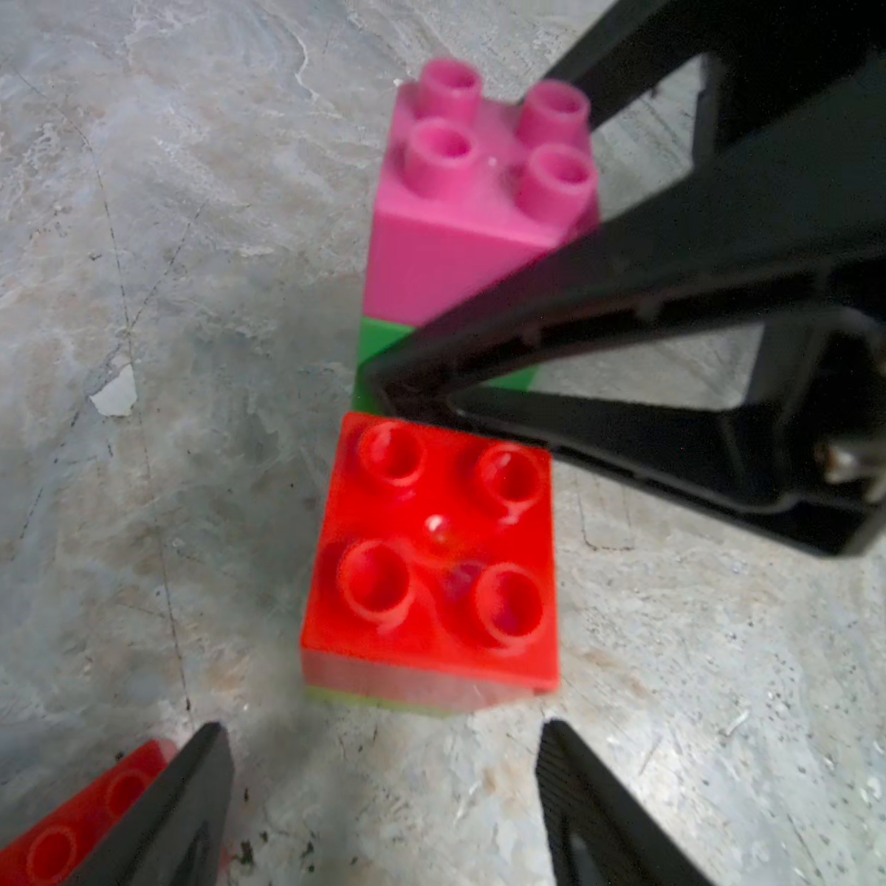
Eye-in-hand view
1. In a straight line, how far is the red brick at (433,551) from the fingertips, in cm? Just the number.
3.9
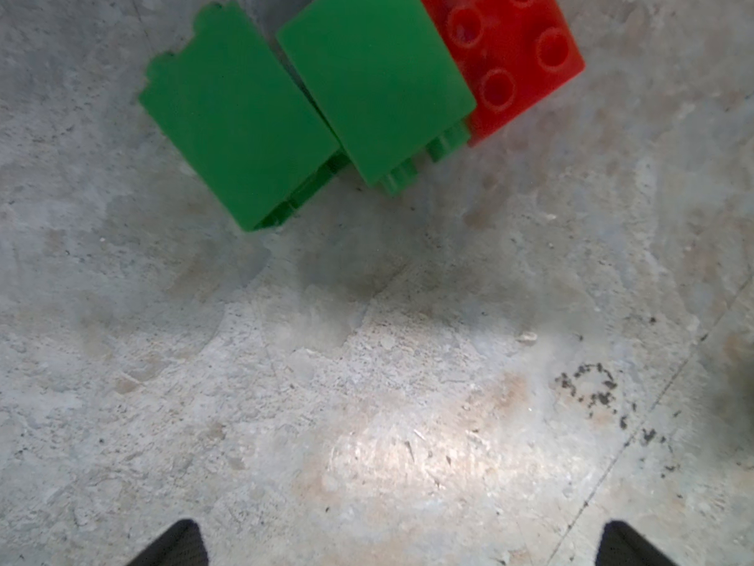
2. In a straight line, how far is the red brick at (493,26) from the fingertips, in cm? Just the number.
11.8
